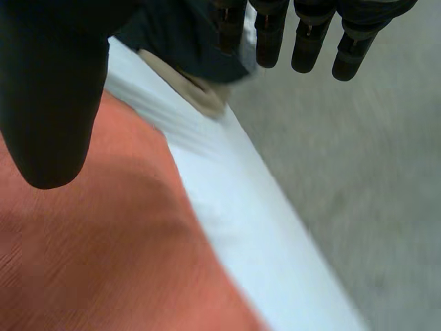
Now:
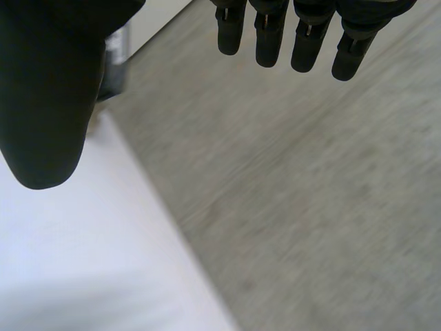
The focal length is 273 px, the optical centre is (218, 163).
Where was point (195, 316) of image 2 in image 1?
[325, 308]
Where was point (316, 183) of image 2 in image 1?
out of view
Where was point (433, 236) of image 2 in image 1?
out of view
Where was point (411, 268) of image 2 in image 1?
out of view
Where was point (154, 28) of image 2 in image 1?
hidden
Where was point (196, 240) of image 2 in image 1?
[319, 228]
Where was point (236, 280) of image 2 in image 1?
[365, 276]
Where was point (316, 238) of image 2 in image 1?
out of view
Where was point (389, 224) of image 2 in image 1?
out of view
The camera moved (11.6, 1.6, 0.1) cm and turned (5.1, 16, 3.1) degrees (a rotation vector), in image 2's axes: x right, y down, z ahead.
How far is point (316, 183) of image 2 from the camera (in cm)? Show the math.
Same point in image 1: out of view, so can't triangulate
Depth by eye ≈ 60.3 cm
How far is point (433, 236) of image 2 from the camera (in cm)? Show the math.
Same point in image 1: out of view, so can't triangulate
Depth by eye ≈ 50.5 cm
